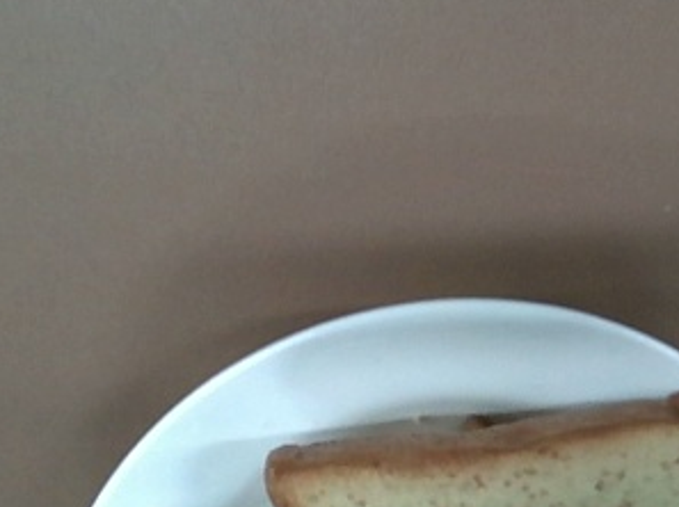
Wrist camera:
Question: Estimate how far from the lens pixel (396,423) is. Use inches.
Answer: 10 inches

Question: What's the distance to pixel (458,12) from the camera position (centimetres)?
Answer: 24 centimetres

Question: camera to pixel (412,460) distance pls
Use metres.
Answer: 0.21 metres

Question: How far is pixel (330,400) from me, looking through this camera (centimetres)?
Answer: 23 centimetres

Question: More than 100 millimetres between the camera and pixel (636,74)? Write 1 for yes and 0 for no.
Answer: 1

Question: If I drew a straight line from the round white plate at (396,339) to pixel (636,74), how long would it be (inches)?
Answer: 4 inches

